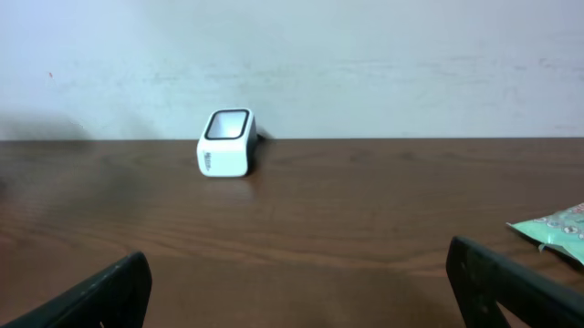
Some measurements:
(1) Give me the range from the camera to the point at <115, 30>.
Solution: 60.7 cm
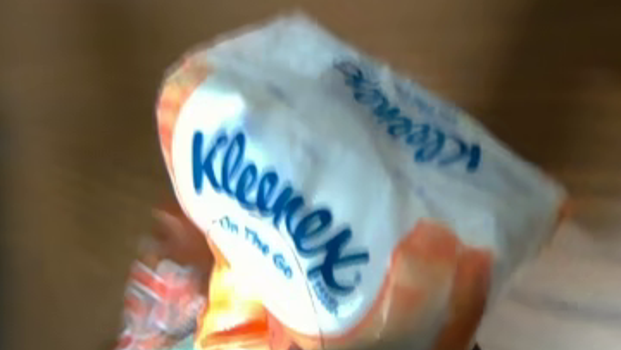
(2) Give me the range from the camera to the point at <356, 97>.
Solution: 7.8 cm
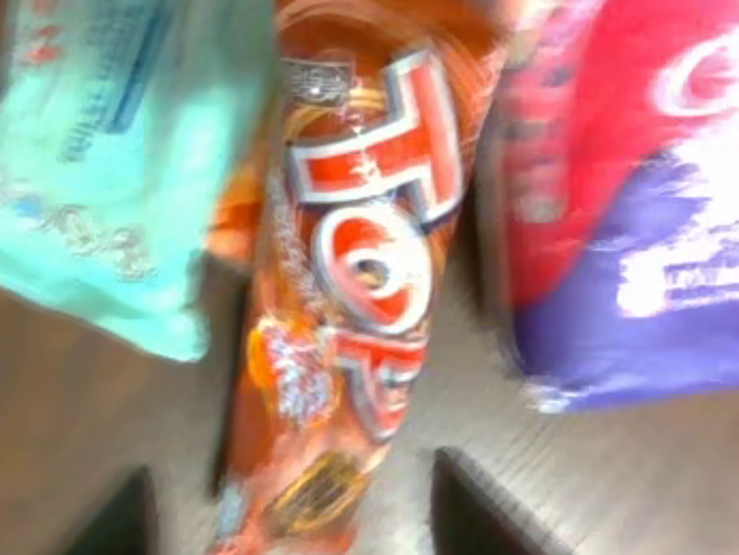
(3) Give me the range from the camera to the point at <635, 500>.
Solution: 24.3 cm
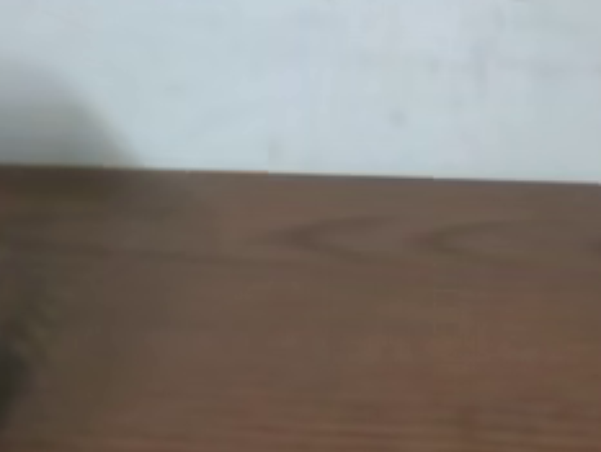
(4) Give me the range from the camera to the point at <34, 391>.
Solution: 40.9 cm
